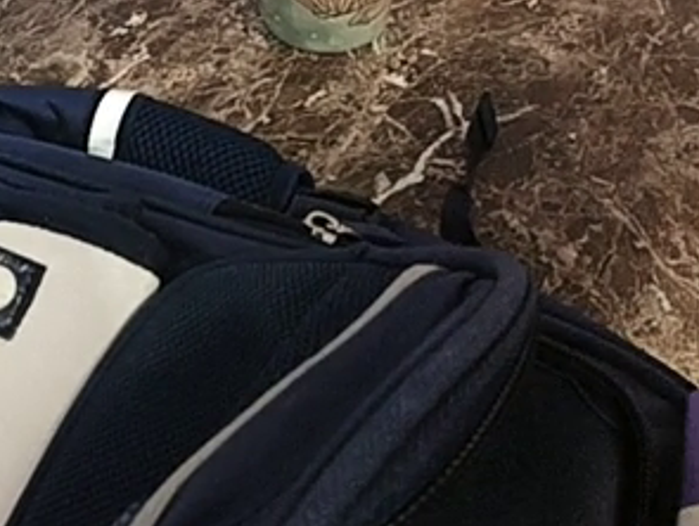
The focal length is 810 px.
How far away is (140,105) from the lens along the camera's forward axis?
298 millimetres

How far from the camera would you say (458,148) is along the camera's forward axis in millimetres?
414

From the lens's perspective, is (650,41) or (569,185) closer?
(569,185)

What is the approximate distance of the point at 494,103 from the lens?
0.43 metres

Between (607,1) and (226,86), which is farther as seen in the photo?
(607,1)

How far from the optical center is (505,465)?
19.3 centimetres

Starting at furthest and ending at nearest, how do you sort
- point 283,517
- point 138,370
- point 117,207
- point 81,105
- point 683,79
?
1. point 683,79
2. point 81,105
3. point 117,207
4. point 138,370
5. point 283,517

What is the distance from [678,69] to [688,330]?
0.591 ft

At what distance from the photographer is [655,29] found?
47.7 centimetres

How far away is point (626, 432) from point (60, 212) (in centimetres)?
17.7

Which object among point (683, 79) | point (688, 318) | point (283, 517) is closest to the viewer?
point (283, 517)

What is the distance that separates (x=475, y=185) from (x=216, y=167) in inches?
6.21

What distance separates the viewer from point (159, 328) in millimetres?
213

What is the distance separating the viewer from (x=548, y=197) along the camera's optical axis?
0.40 m

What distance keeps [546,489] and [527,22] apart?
351 mm

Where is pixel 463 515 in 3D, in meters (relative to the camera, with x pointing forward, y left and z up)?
(0.189, -0.029, -0.060)

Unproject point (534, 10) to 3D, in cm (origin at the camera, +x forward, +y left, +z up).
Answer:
(48.2, -11.8, 15.3)

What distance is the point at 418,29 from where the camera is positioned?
0.47 metres

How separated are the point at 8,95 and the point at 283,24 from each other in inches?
7.55

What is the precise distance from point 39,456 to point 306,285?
88 millimetres

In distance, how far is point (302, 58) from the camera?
1.481ft

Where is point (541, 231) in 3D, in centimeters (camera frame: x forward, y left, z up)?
(38.4, -9.2, 1.5)

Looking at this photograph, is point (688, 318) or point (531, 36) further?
point (531, 36)
